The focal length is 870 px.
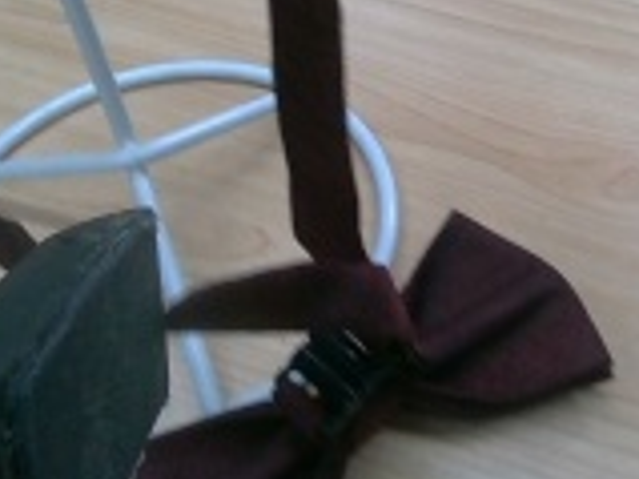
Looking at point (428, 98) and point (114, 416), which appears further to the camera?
point (428, 98)

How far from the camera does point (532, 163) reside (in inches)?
10.05

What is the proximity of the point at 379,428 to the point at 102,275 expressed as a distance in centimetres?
13.5

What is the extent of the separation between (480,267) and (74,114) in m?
0.149

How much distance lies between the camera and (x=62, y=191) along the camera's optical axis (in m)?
0.271

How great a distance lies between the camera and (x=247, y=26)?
0.306 m

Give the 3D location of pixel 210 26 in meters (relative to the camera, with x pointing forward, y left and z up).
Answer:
(0.309, 0.037, 0.075)

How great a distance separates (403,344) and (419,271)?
0.033 meters

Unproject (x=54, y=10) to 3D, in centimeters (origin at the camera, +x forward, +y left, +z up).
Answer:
(32.9, 9.6, 8.4)

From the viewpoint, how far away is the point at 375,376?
7.54 inches

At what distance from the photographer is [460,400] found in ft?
0.668

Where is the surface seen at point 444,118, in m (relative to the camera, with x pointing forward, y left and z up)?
(0.270, -0.040, 0.038)

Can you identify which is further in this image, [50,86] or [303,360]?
[50,86]

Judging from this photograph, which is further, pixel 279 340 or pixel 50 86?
pixel 50 86

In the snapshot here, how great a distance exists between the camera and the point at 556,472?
0.200 metres

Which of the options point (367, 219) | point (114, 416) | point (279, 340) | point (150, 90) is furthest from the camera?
point (150, 90)

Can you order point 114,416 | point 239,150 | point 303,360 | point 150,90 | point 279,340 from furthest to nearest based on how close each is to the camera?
1. point 150,90
2. point 239,150
3. point 279,340
4. point 303,360
5. point 114,416

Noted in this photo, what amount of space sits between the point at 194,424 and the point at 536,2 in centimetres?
18.8

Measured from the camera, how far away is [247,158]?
267mm

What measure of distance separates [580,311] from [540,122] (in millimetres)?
78

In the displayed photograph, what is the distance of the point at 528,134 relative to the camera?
262mm

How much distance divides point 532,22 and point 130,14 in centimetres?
14.4

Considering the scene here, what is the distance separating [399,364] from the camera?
195 mm
